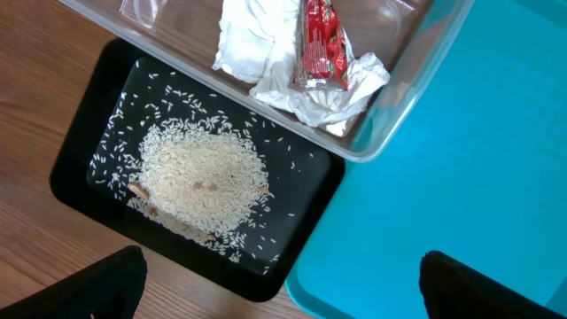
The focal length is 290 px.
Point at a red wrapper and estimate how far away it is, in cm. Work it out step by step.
Pixel: (320, 40)
Opposite edges: (297, 43), (346, 47)
Span in the image = √((346 − 297)² + (47 − 43)²) = 49 px
Actual span ≈ 4.7 cm
Distance = focal length × actual span / span in the image = 290 × 4.7 / 49 = 27.8 cm
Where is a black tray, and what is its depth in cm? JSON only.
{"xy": [80, 168], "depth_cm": 32.7}
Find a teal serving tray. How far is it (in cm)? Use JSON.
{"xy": [461, 159], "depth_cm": 31.5}
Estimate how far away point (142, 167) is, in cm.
33.0
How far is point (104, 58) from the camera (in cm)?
28.8
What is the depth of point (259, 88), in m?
0.273
